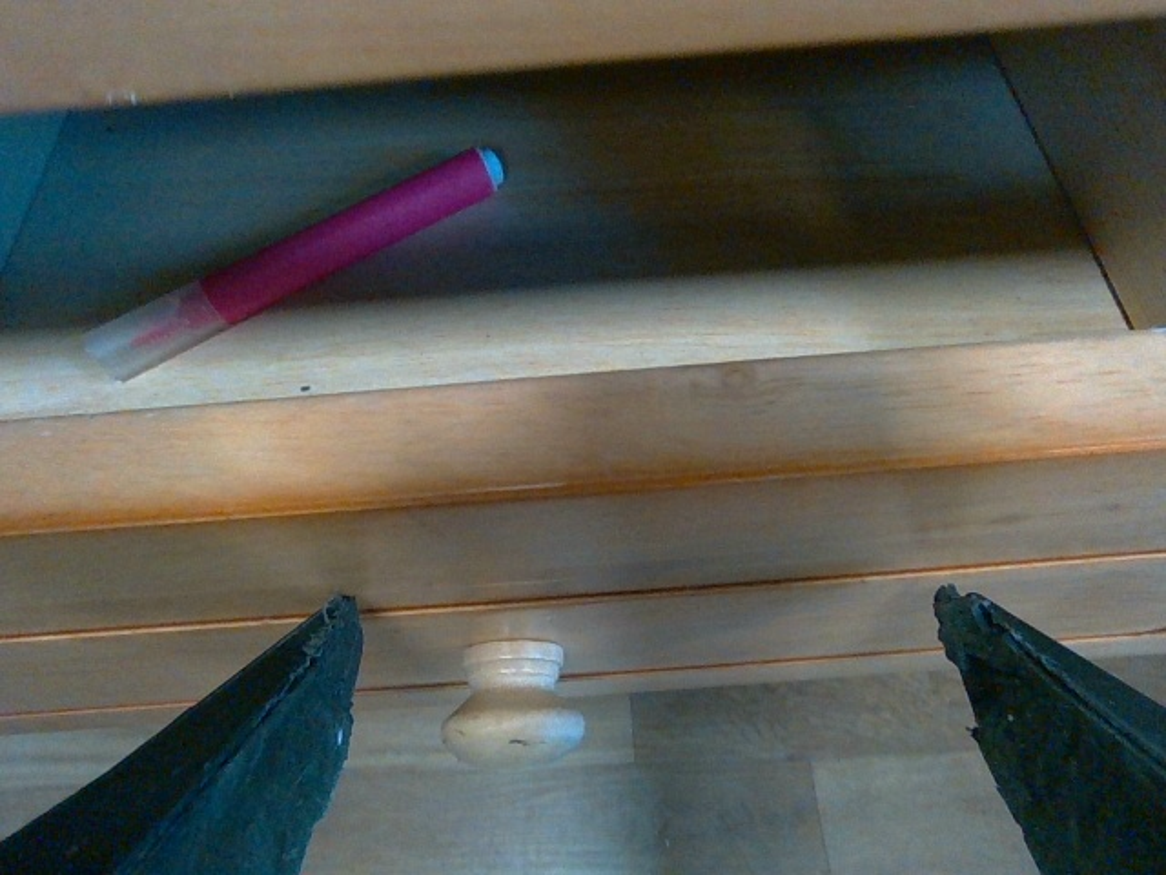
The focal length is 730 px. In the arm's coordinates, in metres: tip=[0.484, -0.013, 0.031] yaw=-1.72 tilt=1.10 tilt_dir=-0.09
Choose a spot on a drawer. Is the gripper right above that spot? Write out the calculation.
Drawer: pixel (583, 440)
Going straight down, the gripper lands at: (641, 609)
Offset right in the picture ≈ -0.004 m
Offset up in the picture ≈ 0.005 m
Picture right, in the arm's axes = (cos(yaw), sin(yaw)) = (cos(-1.72), sin(-1.72)) = (-0.149, -0.989)
Picture up, in the arm's axes = (-sin(yaw), cos(yaw)) = (0.989, -0.149)
Move = offset right · picture right + offset up · picture up = -0.004 · (-0.149, -0.989) + 0.005 · (0.989, -0.149) = (0.006, 0.003) m
New position = tip + move = (0.484, -0.013) + (0.006, 0.003) = (0.490, -0.010) m
Distance to move = √(0.006² + 0.003²) = 0.007 m
Lined up (within 0.02 m)? 0.007 < 0.02, so yes
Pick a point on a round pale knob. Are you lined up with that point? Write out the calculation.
Round pale knob: pixel (514, 700)
Going straight down, the gripper lands at: (641, 609)
Offset right in the picture ≈ -0.020 m
Offset up in the picture ≈ -0.008 m
Picture right, in the arm's axes = (cos(yaw), sin(yaw)) = (cos(-1.72), sin(-1.72)) = (-0.149, -0.989)
Picture up, in the arm's axes = (-sin(yaw), cos(yaw)) = (0.989, -0.149)
Move = offset right · picture right + offset up · picture up = -0.020 · (-0.149, -0.989) + (-0.008) · (0.989, -0.149) = (-0.005, 0.021) m
New position = tip + move = (0.484, -0.013) + (-0.005, 0.021) = (0.479, 0.008) m
Distance to move = √((-0.005)² + 0.021²) = 0.022 m
Lined up (within 0.02 m)? 0.022 ≥ 0.02, so no
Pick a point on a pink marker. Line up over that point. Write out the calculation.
Pink marker: pixel (301, 261)
Going straight down, the gripper lands at: (641, 609)
Offset right in the picture ≈ -0.093 m
Offset up in the picture ≈ 0.118 m
Picture right, in the arm's axes = (cos(yaw), sin(yaw)) = (cos(-1.72), sin(-1.72)) = (-0.149, -0.989)
Picture up, in the arm's axes = (-sin(yaw), cos(yaw)) = (0.989, -0.149)
Move = offset right · picture right + offset up · picture up = -0.093 · (-0.149, -0.989) + 0.118 · (0.989, -0.149) = (0.131, 0.074) m
New position = tip + move = (0.484, -0.013) + (0.131, 0.074) = (0.615, 0.061) m
Distance to move = √(0.131² + 0.074²) = 0.150 m
Lined up to begin with (within 0.02 m)? 0.150 ≥ 0.02, so no
